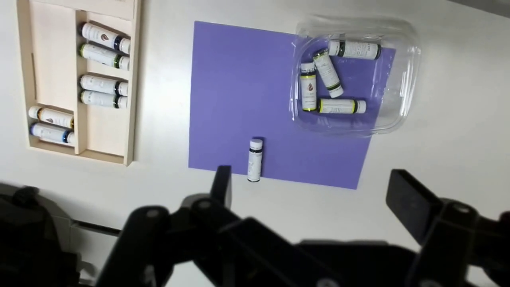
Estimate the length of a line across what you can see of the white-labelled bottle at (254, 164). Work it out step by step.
Physical size ≈ 8.5 cm
Opposite edges: (253, 182), (257, 138)
Size in the image = √((257 − 253)² + (182 − 138)²) = 44 px
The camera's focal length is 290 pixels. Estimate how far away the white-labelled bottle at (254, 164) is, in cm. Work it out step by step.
Depth = focal length × physical size / size in the image = 290 × 8.5 / 44 = 56.0 cm
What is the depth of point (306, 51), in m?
0.479
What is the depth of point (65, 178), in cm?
57.1
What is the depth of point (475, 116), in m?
0.518
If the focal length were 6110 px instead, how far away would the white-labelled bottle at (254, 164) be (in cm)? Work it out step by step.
Depth = focal length × physical size / size in the image = 6110 × 8.5 / 44 = 1180.3 cm
